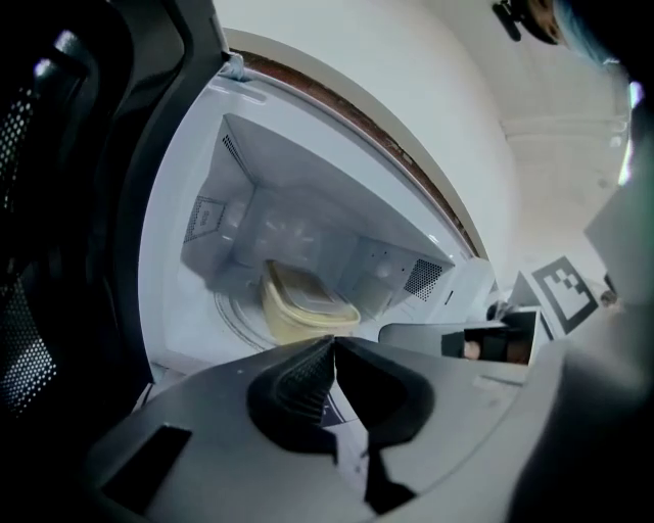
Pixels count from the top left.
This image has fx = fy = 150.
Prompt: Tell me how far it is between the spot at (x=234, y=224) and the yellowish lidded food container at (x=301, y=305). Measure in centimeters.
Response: Approximately 23.9 centimeters.

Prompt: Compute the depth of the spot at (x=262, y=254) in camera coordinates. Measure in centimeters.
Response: Approximately 34.3 centimeters.

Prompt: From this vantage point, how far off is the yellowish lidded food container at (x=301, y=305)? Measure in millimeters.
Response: Approximately 151 millimeters.

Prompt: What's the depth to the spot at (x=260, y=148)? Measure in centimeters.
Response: Approximately 9.7 centimeters.

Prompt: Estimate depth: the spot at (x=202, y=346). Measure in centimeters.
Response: Approximately 10.3 centimeters.

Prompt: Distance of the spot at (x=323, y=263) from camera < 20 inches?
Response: Yes.

